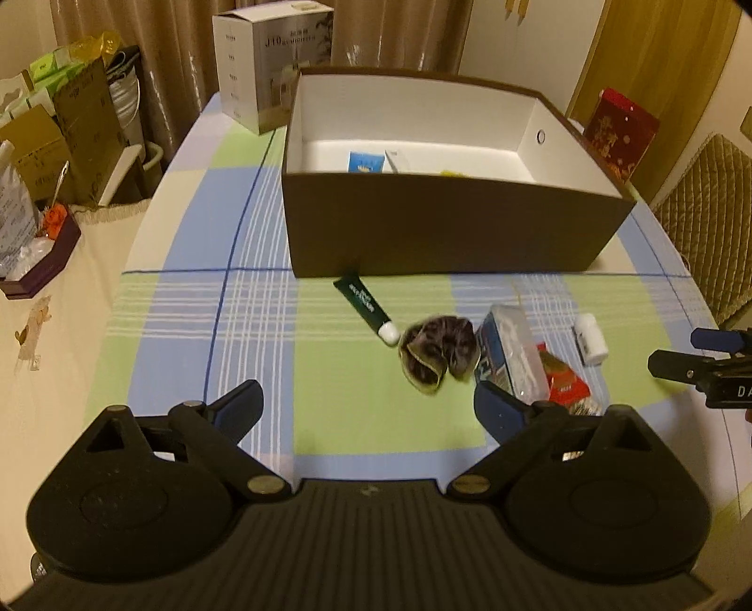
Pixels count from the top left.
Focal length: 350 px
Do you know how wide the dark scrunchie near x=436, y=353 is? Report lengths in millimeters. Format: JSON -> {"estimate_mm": 64}
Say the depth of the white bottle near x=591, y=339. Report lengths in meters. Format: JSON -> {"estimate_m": 0.287}
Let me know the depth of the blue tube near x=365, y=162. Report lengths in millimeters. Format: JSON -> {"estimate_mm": 419}
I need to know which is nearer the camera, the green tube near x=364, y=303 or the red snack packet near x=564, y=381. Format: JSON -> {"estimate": "red snack packet"}
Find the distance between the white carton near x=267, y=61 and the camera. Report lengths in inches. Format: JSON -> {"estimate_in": 14.7}
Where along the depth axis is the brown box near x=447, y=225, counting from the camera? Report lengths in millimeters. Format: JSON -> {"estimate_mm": 284}
